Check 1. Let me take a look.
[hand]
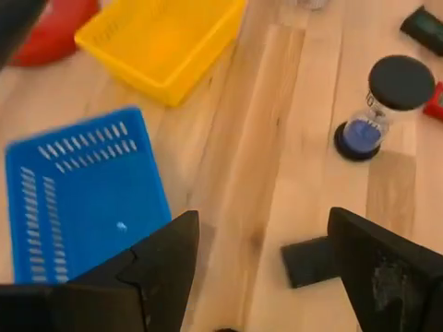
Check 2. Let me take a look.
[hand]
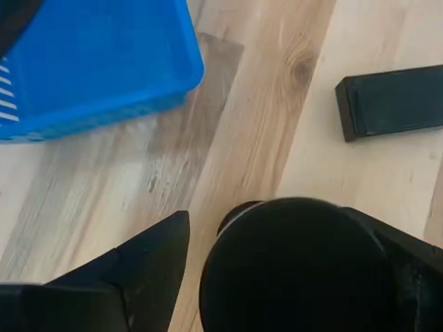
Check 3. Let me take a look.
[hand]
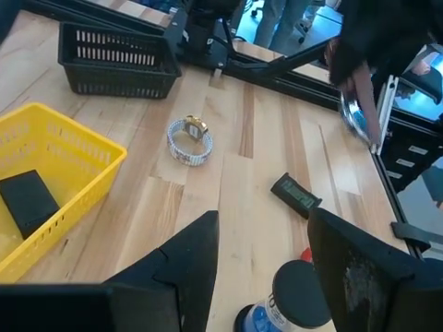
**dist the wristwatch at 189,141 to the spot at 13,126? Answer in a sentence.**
The distance from the wristwatch at 189,141 to the spot at 13,126 is 201 millimetres.

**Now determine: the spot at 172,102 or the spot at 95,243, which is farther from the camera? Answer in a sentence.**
Between the spot at 95,243 and the spot at 172,102, the one that lies farther from the camera is the spot at 172,102.

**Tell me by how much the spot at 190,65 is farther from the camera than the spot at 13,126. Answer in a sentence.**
Along the optical axis, the spot at 190,65 lies beyond the spot at 13,126 by 268 millimetres.

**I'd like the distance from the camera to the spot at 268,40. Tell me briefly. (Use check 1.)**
The spot at 268,40 is at a depth of 359 millimetres.

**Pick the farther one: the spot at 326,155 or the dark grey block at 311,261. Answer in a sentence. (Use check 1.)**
Of the spot at 326,155 and the dark grey block at 311,261, the camera is farther from the spot at 326,155.

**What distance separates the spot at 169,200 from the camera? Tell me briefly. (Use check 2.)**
The depth of the spot at 169,200 is 171 millimetres.

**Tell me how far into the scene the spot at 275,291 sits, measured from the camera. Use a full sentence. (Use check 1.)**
The distance between the camera and the spot at 275,291 comes out to 251 millimetres.

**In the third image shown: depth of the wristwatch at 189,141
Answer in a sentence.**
The camera sees the wristwatch at 189,141 at a depth of 425 millimetres.

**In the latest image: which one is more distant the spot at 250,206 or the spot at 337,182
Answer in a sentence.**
For the spot at 250,206 versus the spot at 337,182, the deeper object is the spot at 337,182.

